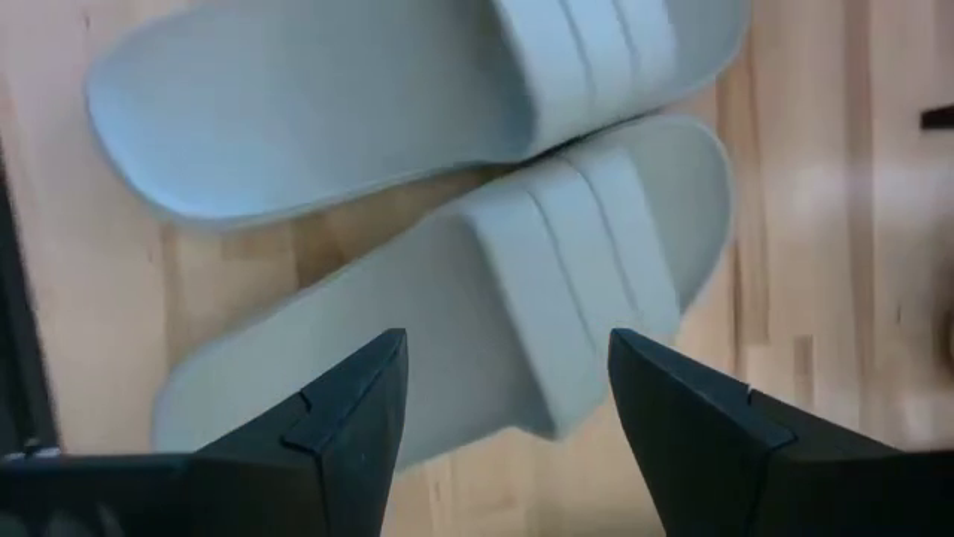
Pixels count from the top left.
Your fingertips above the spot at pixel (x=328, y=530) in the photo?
Yes.
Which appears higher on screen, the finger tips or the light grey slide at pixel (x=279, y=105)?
In the shot, the light grey slide at pixel (x=279, y=105) appears higher than the finger tips.
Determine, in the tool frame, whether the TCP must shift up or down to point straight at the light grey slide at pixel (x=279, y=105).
To aim directly at the light grey slide at pixel (x=279, y=105), the end effector must shift, in its own frame, up.
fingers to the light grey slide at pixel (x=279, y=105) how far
Straight-line range from the fingertips to the light grey slide at pixel (x=279, y=105): 14.5 cm.
